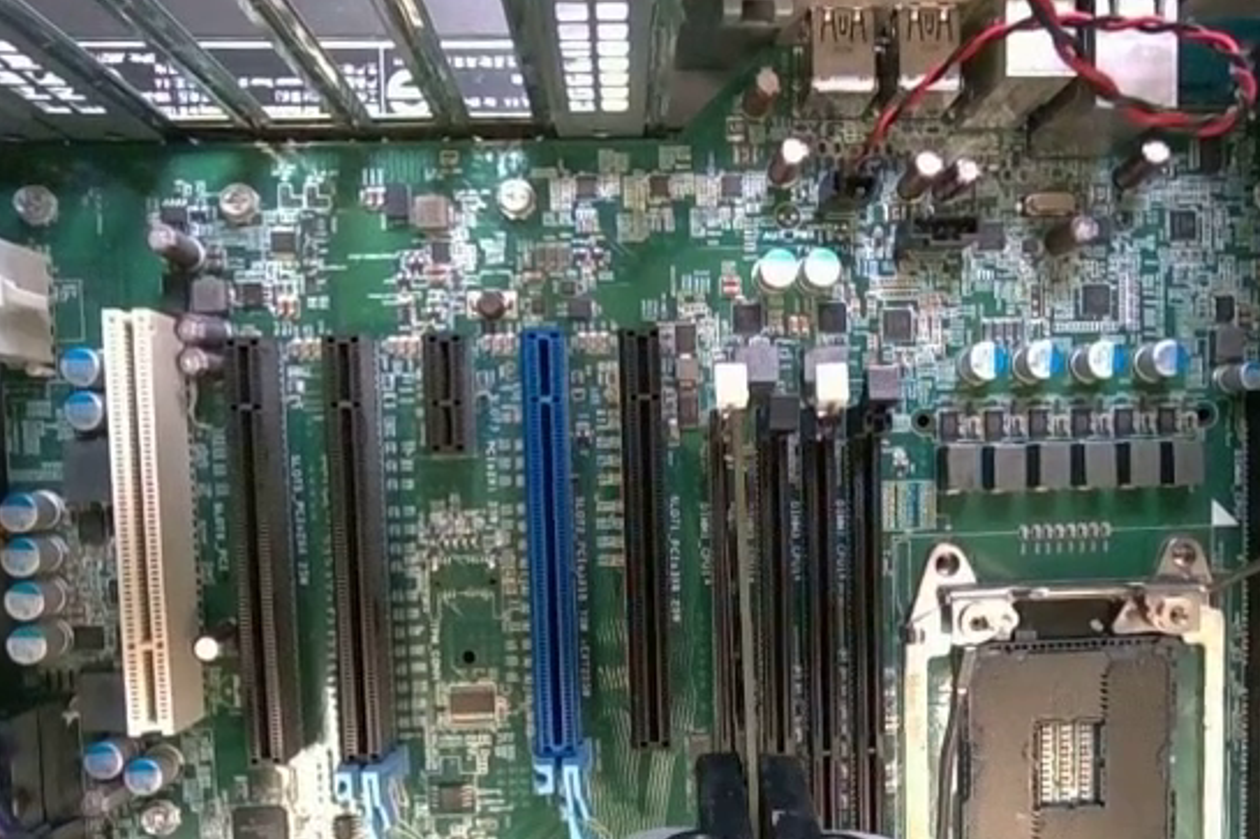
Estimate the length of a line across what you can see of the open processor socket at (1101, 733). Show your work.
True span: about 7.7 cm
Endpoints: (905, 739), (1224, 730)
Span in the image = sqrt((1224 - 905)^2 + (739 - 730)^2) = 319 px
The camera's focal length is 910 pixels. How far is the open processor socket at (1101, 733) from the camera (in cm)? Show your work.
Distance from the camera = focal length * true span / span in the image = 910 * 7.7 / 319 = 22.0 cm
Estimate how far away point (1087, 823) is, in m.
0.21
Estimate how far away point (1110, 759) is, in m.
0.21
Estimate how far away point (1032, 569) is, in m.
0.21
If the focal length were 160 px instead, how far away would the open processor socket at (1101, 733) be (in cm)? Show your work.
Distance from the camera = focal length * true span / span in the image = 160 * 7.7 / 319 = 3.9 cm
